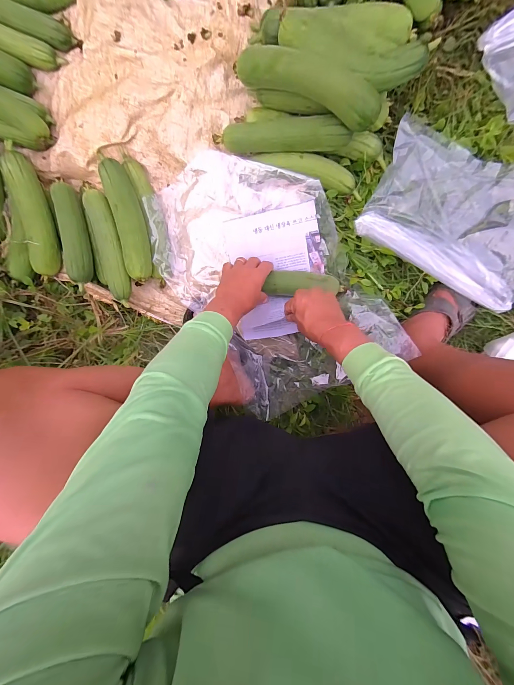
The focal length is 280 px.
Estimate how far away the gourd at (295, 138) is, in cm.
51.9
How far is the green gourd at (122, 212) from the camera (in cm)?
57.8
